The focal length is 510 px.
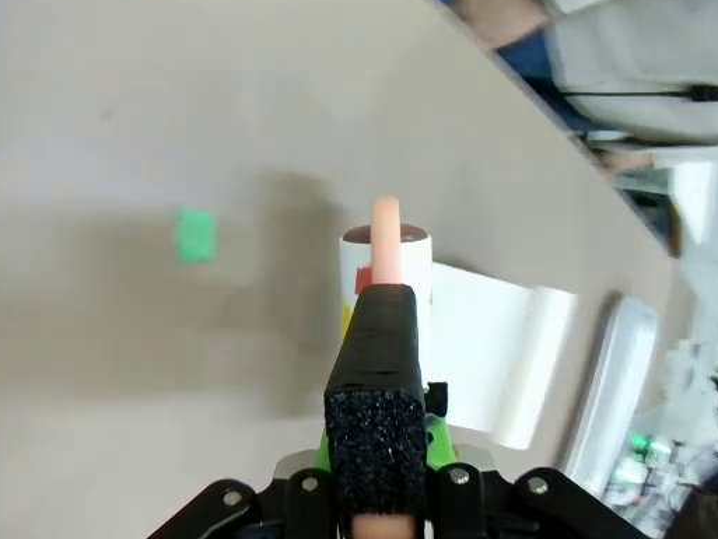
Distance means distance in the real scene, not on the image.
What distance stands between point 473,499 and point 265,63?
209 mm

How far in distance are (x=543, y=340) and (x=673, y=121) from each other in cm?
35.7

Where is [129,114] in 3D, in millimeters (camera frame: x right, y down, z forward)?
(-95, -64, 189)

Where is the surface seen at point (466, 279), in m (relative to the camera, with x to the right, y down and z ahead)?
(0.070, 0.007, 0.326)

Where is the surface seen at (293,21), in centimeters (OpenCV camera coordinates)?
(-3.2, -12.4, 23.3)

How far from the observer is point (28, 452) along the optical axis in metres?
0.18

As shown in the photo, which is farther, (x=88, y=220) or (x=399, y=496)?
(x=88, y=220)

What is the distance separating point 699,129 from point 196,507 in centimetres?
58.8

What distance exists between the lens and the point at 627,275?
711mm

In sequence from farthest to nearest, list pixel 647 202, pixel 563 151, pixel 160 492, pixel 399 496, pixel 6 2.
pixel 647 202, pixel 563 151, pixel 160 492, pixel 6 2, pixel 399 496

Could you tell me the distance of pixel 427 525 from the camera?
10.5 centimetres

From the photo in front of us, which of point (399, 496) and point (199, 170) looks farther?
point (199, 170)

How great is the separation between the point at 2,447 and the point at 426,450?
7.40 inches

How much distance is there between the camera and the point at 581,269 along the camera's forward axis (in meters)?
0.56

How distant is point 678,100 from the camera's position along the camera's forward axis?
45.2 centimetres

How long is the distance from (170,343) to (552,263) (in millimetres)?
392

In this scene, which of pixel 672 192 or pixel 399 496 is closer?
pixel 399 496

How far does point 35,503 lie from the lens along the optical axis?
184 millimetres

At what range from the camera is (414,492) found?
0.308 feet

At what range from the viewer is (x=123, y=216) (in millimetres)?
197

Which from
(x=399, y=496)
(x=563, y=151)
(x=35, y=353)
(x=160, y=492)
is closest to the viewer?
(x=399, y=496)

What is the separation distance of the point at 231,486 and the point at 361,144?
220 mm

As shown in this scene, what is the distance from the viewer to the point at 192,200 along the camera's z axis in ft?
0.72
